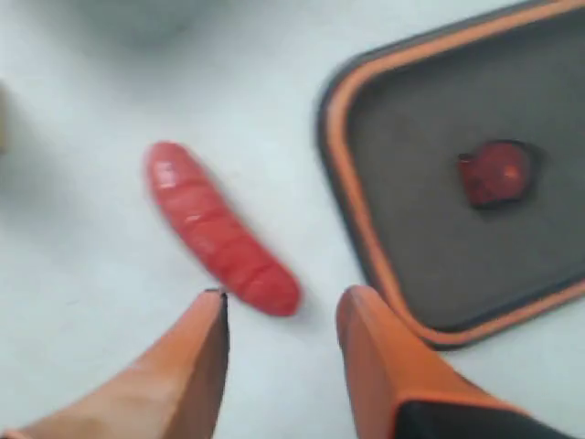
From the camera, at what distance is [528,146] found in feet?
0.810

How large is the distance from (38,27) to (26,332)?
0.131 m

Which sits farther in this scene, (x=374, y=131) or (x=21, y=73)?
(x=374, y=131)

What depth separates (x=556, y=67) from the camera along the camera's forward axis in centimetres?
24.9

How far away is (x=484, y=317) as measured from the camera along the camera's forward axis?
0.244m

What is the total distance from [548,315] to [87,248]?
246mm

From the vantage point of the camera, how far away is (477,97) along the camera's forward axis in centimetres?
23.9

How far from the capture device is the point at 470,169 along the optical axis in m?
0.234

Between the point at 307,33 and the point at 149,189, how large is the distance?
10.5 cm

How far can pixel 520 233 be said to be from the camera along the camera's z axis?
0.814ft

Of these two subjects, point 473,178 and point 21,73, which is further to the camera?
point 473,178

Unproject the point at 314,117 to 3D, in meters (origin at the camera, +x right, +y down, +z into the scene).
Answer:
(0.012, -0.040, 0.220)

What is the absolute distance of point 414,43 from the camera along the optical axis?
22.7 centimetres

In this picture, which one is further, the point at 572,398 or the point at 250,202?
the point at 572,398

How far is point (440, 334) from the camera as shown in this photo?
0.235m

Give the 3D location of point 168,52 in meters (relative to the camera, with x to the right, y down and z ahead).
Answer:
(-0.055, -0.066, 0.203)

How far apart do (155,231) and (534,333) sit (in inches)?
8.36

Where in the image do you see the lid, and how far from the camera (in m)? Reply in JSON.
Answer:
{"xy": [430, 209], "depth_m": 0.236}
